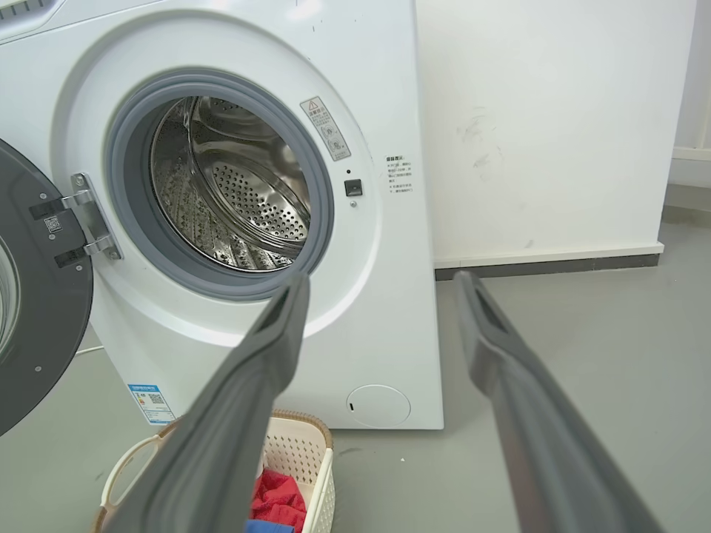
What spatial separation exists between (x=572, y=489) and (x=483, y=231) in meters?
1.117

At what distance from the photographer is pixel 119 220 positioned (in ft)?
1.908

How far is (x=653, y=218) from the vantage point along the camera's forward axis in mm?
991

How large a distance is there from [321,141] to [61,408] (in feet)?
3.258

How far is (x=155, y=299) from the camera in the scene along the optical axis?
2.103ft

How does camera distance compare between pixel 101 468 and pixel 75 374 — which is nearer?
pixel 101 468

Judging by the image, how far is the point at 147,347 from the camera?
0.674m

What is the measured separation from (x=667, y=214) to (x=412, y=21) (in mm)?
1443

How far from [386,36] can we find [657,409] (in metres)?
0.784

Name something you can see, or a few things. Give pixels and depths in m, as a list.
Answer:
- white wall (548, 126): 0.941 m

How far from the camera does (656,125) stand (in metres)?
0.888

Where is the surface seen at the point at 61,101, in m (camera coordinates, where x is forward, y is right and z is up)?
(0.494, -0.395, 0.223)

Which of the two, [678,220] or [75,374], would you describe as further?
[678,220]

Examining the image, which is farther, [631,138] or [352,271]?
[631,138]

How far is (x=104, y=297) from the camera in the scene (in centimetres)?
63.7

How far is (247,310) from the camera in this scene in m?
0.618

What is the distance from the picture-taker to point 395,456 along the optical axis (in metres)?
0.662

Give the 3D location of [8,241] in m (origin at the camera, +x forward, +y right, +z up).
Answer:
(0.484, -0.455, 0.033)
